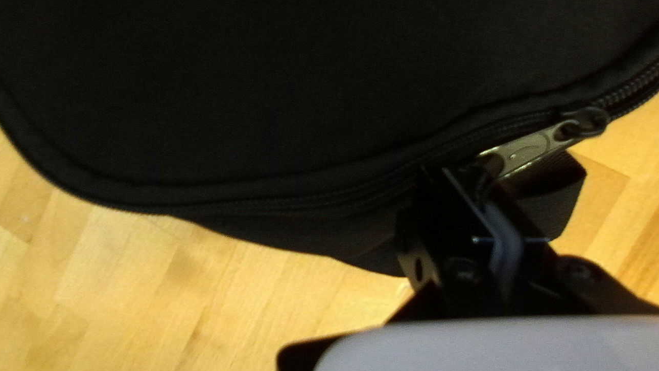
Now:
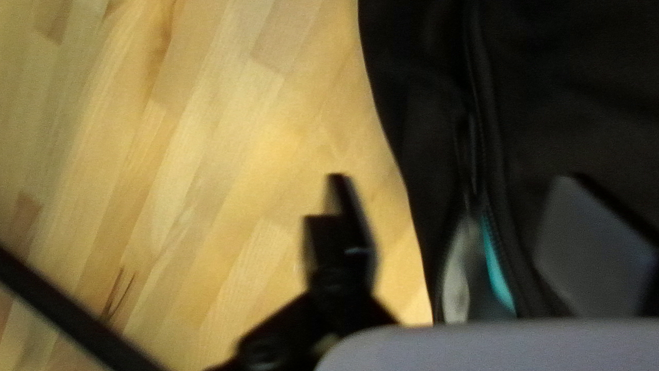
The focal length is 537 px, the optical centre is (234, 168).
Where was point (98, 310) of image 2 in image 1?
out of view
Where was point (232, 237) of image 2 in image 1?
out of view
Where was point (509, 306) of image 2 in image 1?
hidden
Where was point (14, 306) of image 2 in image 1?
out of view
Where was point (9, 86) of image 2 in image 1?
out of view
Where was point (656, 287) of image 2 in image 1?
on the gripper
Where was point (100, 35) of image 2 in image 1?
out of view
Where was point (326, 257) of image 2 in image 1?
on the gripper
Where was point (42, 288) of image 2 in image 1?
out of view
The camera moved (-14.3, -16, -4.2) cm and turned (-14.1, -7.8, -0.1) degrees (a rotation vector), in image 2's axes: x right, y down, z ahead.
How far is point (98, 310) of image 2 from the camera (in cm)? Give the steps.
Same point in image 1: out of view, so can't triangulate
Estimated depth ≈ 46.8 cm
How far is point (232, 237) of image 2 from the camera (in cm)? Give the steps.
Same point in image 1: out of view, so can't triangulate
Estimated depth ≈ 39.1 cm
